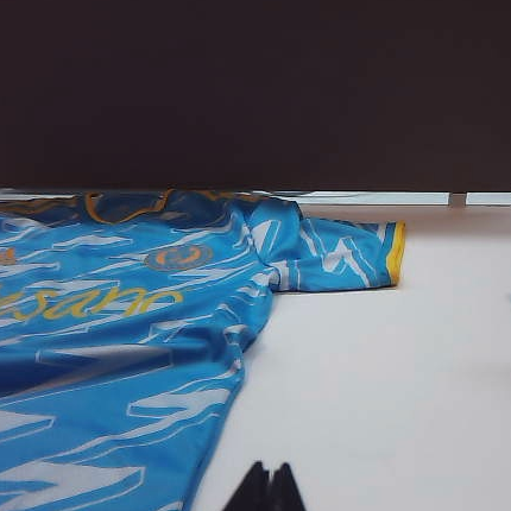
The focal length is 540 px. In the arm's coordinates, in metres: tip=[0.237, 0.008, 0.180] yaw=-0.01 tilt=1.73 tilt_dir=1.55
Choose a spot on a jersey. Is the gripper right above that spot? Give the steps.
Jersey: at (83, 349)
Going straight down, the gripper lands: below the picture
Error right in the picture ≈ -0.176 m
Error up in the picture ≈ 0.271 m
Picture right, in the arm's axes = (cos(yaw), sin(yaw)) = (cos(-0.01), sin(-0.01)) = (1.000, -0.010)
Picture up, in the arm's axes = (-sin(yaw), cos(yaw)) = (0.010, 1.000)
Move = error right · picture right + error up · picture up = -0.176 · (1.000, -0.010) + 0.271 · (0.010, 1.000) = (-0.173, 0.273) m
New position = tip + move = (0.237, 0.008) + (-0.173, 0.273) = (0.064, 0.281) m
Length of the move = √((-0.173)² + 0.273²) = 0.323 m
Lined up (within 0.02 m)? 0.323 ≥ 0.02, so no
